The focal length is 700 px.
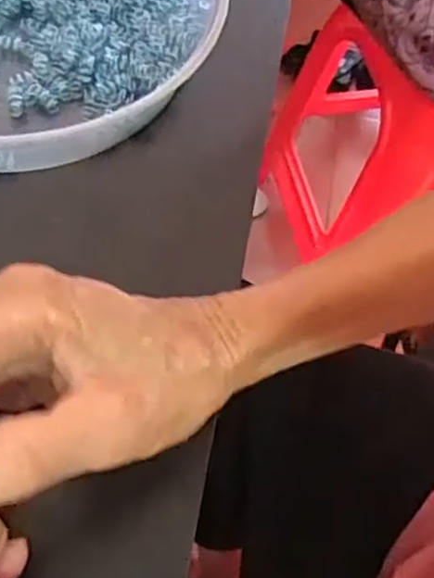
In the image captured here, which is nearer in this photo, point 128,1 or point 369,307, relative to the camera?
point 369,307

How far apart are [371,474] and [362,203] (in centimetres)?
47.1

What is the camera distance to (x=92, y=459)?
0.658ft

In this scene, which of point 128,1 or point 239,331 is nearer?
point 239,331

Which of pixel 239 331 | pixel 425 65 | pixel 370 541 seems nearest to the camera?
pixel 239 331

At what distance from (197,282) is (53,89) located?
12.7 cm

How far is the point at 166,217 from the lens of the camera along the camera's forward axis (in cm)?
34.6

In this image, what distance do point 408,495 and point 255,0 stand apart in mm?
426

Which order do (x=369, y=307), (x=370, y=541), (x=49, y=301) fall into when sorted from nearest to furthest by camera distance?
1. (x=49, y=301)
2. (x=369, y=307)
3. (x=370, y=541)

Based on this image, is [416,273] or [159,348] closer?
[159,348]

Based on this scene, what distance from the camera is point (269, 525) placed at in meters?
0.604

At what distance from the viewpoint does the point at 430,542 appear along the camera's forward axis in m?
0.386

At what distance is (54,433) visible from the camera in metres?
0.195

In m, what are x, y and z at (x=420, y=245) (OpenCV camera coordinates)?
(0.082, -0.018, 0.294)

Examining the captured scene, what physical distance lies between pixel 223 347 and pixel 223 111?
0.178 metres

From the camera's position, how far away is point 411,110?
885 millimetres

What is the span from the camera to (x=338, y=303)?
0.275m

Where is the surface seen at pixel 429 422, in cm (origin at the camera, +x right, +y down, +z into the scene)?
(18.5, 11.7, 63.7)

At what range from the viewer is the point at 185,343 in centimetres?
23.0

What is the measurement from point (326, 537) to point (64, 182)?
0.410m

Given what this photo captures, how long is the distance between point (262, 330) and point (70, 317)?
0.073 metres

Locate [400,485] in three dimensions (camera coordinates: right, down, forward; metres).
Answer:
(0.155, 0.168, 0.621)

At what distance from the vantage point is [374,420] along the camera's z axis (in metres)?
0.638
